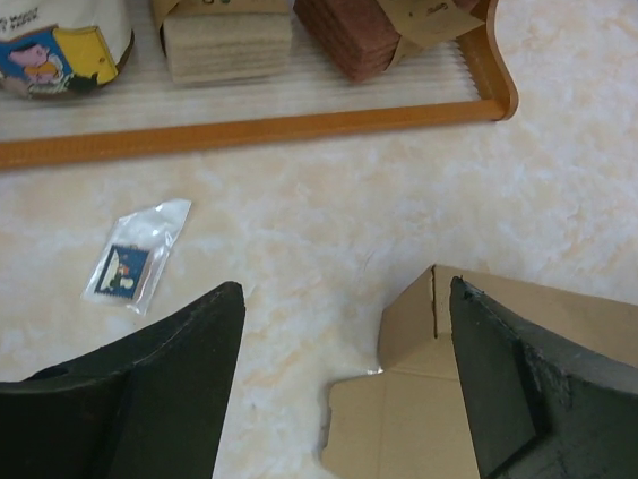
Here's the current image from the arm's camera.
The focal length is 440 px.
1. Estimate how far from the lens the spot at (484, 97) is. Use metres.
Around 0.466 m.
2. From where this photo was taken, how far away is the spot at (221, 448) (metres)?
Around 0.313 m.
3. Say which is more distant from the camera: the spot at (563, 404) or the spot at (200, 61).
The spot at (200, 61).
4. What is the distance between the spot at (239, 23) and the spot at (221, 448), measured point to point (metres)?
Around 0.320 m.
5. For the log: distance between the spot at (157, 137) and the spot at (563, 404) (metres)?
Around 0.348 m.
6. At what distance from the camera does the spot at (540, 155) appear (metres)?
Around 0.468 m.
7. Give the depth of the spot at (239, 23) relative to the camera. Use metres.
Around 0.351 m.
8. I'd like the distance from the camera to the spot at (157, 137). Use metres.
Around 0.355 m.
